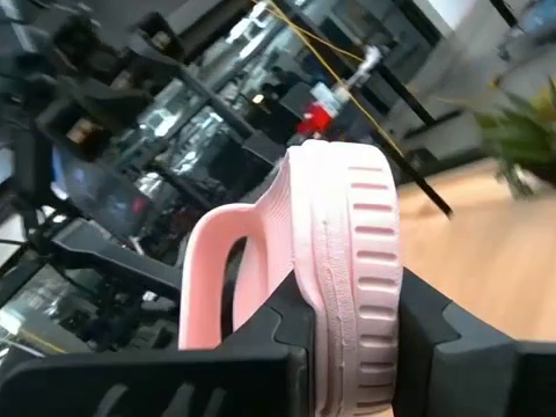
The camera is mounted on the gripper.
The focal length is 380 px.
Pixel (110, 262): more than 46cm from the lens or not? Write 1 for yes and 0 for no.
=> 1
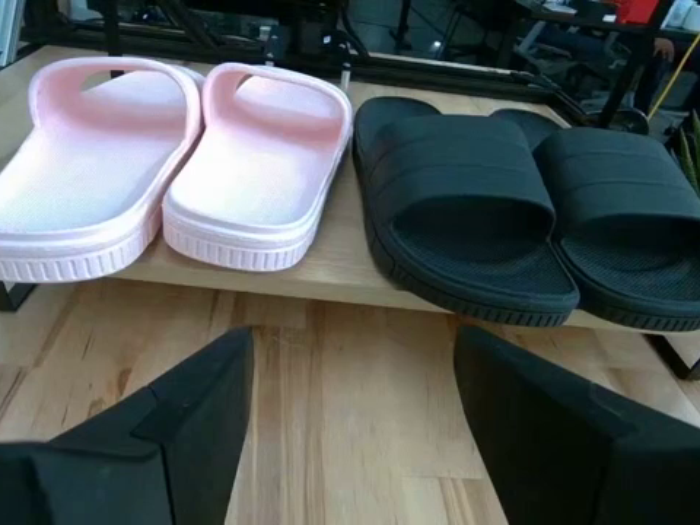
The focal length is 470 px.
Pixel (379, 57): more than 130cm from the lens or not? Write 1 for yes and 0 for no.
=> 0
